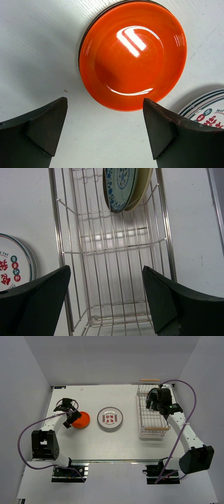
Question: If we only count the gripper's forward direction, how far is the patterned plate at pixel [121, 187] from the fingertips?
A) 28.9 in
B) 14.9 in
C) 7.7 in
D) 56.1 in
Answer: C

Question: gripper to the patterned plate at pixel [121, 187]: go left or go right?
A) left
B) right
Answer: B

